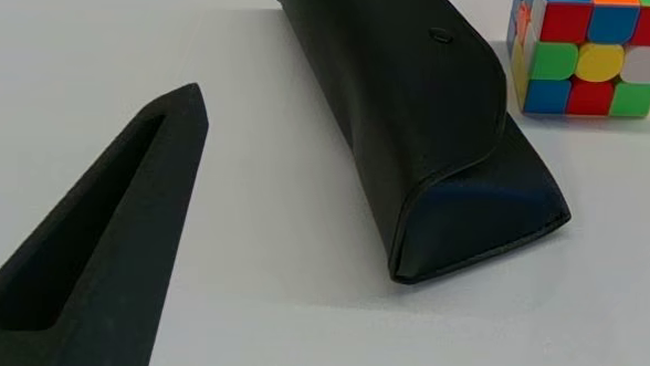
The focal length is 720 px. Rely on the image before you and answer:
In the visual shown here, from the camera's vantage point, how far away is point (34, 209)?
0.263 m

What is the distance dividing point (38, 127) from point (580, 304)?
214mm

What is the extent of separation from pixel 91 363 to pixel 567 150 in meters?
0.228

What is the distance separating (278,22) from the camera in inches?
13.52

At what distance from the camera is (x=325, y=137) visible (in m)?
0.284

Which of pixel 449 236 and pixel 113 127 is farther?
pixel 113 127

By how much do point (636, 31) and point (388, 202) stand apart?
0.119 m

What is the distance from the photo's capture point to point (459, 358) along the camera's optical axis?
0.698ft

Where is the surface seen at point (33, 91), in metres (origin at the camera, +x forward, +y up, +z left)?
(0.312, 0.038, 0.118)

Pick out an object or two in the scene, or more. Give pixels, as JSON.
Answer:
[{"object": "glasses case", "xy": [413, 91]}]

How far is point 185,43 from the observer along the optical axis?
0.333m

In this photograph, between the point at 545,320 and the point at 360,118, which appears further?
the point at 360,118

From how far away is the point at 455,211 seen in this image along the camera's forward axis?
0.717 feet

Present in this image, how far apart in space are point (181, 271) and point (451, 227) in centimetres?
8.9

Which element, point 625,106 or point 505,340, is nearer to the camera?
point 505,340

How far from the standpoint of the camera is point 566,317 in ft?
0.722

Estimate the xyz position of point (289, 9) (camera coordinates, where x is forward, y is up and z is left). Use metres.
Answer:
(0.326, 0.079, 0.015)

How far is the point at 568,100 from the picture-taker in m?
0.280
